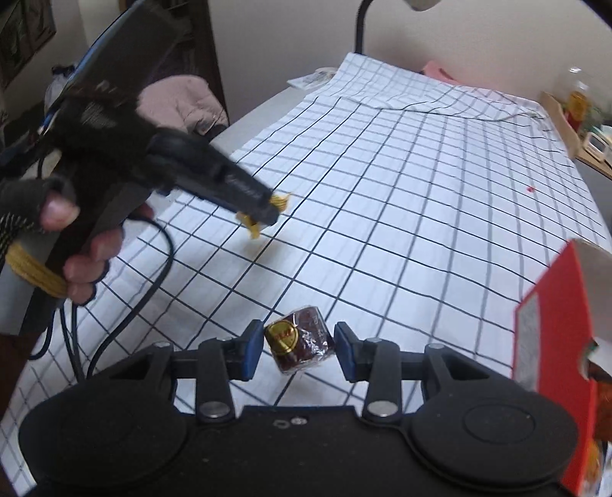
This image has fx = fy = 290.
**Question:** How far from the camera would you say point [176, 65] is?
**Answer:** 2580 millimeters from the camera.

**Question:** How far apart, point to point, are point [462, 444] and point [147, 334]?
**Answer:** They're about 277 millimeters apart.

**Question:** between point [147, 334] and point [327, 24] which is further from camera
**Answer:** Point [327, 24], by depth.

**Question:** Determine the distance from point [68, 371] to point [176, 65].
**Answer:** Looks like 3524 millimeters.

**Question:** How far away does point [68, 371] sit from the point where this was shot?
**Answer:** Point [68, 371] sits about 205 millimeters away.

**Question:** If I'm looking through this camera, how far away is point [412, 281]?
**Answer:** 270 millimeters from the camera.

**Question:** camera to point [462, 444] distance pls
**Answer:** The depth is 40 millimeters.

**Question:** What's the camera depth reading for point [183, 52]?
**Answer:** I'd say 2410 millimeters.

